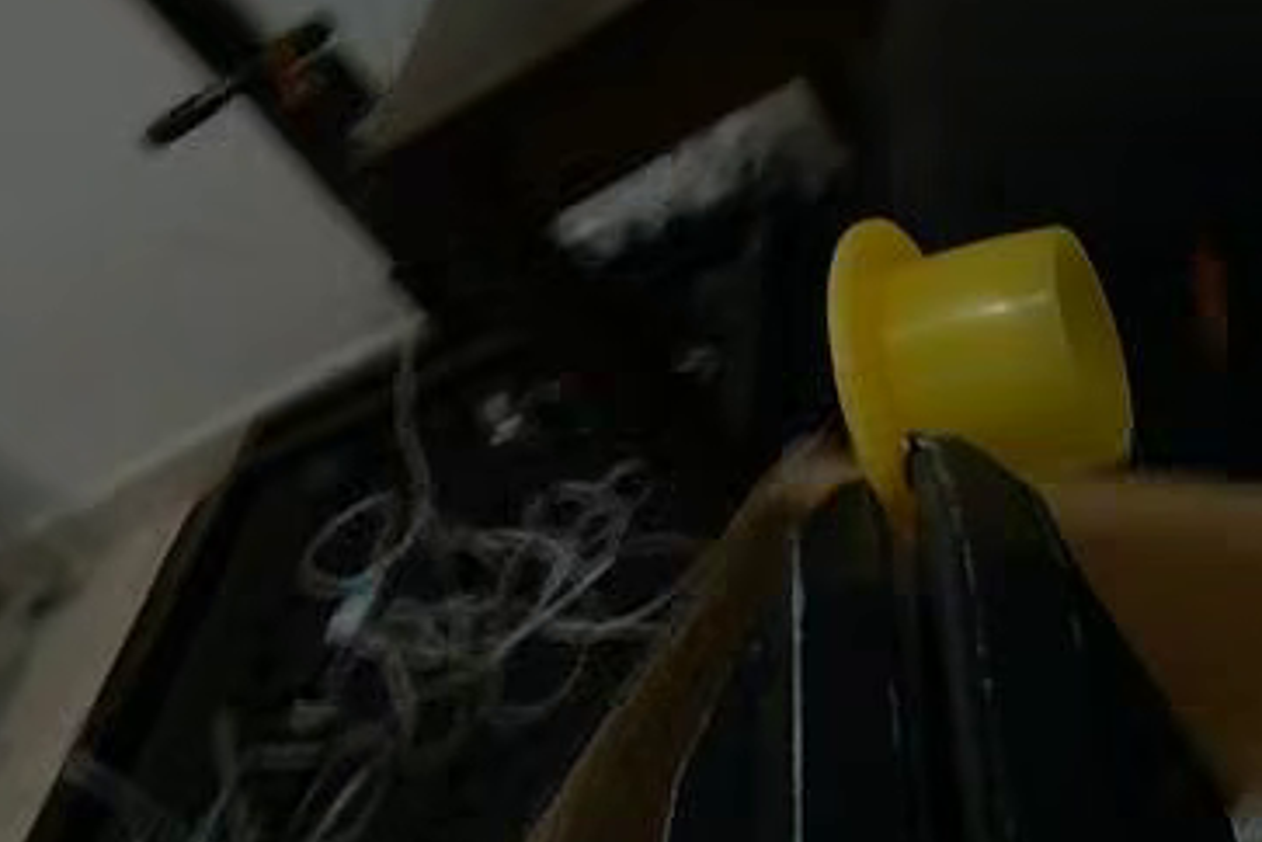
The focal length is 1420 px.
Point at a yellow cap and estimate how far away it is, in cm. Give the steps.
Position in the image: (975, 339)
Edges: (837, 376), (1113, 320)
Span in the image = sqrt((1113 - 837)^2 + (376 - 320)^2) = 282 px
Actual span ≈ 2.5 cm
Distance = focal length * actual span / span in the image = 1420 * 2.5 / 282 = 12.6 cm
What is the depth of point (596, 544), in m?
1.51
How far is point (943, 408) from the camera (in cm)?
12.0
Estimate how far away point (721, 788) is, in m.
0.07
